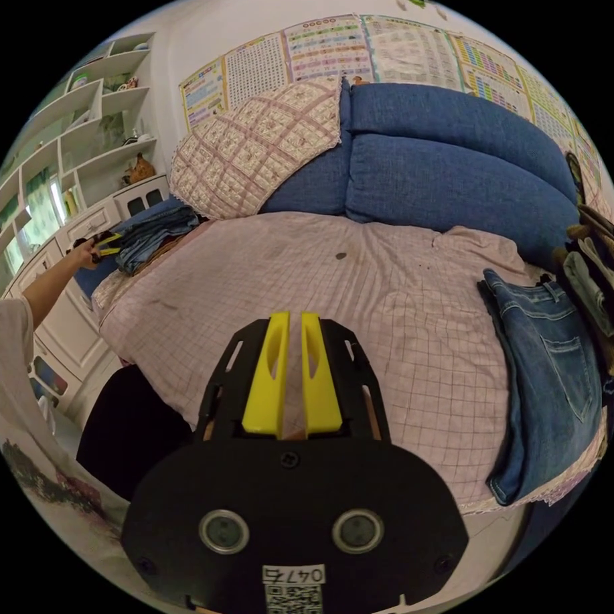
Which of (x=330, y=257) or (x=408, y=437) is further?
(x=330, y=257)

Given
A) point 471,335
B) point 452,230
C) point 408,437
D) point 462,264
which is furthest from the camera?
point 452,230

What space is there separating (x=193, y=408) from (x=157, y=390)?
11.7 cm

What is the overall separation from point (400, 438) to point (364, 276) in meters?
0.361

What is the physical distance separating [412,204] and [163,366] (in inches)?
36.64

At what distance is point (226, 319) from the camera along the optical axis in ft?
1.305

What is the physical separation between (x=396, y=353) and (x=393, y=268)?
0.269m

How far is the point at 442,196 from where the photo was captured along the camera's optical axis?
532 mm

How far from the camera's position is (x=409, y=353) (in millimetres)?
292

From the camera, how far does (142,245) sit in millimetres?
755

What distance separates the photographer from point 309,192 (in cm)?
77.7

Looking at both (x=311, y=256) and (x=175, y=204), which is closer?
(x=311, y=256)

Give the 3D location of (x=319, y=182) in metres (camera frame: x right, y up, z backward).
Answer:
(0.056, 0.561, -0.743)

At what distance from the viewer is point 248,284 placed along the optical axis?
1.614 feet

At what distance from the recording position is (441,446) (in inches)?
7.04

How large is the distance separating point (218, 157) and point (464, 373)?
1.352m

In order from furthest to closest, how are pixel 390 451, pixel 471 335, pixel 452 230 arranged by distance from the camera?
pixel 452 230, pixel 471 335, pixel 390 451

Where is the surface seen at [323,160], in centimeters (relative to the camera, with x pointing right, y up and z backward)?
(7.6, 64.7, -68.6)

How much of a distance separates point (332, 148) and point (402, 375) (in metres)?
0.896

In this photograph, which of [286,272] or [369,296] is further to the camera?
[286,272]

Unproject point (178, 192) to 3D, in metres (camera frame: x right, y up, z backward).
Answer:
(-0.884, 0.807, -0.984)

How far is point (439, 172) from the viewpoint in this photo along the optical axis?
0.502 meters

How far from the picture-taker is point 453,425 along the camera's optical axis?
19.3 centimetres
